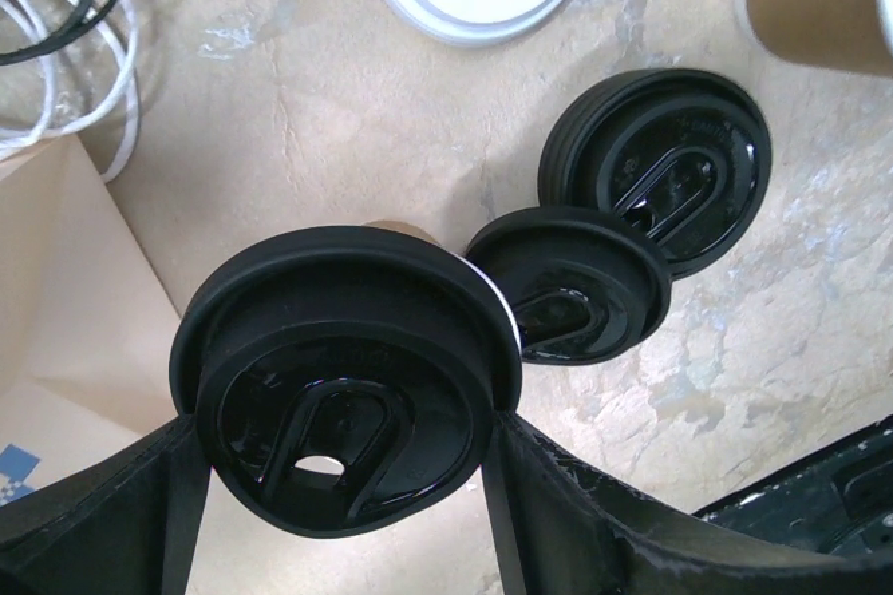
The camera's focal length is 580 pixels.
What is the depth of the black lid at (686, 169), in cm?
23.5
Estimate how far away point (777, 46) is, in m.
0.227
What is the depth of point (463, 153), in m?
0.261
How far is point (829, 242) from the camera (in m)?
0.282
